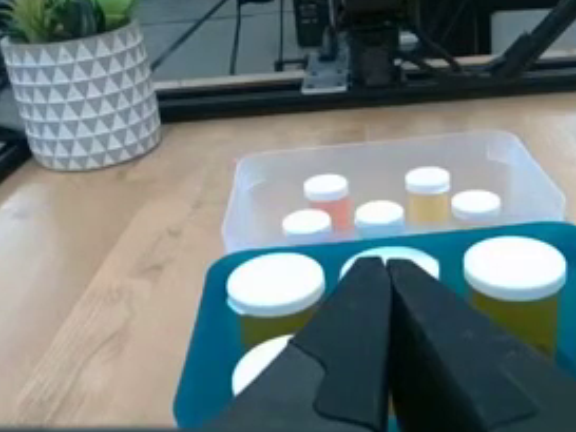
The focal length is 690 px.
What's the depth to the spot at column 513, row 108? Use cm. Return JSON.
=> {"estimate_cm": 68.3}
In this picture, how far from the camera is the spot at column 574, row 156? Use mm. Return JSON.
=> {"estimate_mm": 558}
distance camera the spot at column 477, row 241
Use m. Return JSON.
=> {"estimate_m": 0.336}
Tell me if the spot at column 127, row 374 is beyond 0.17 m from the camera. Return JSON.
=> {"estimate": true}
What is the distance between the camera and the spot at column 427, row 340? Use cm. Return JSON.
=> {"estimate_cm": 7.8}
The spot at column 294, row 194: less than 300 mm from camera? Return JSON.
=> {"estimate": false}
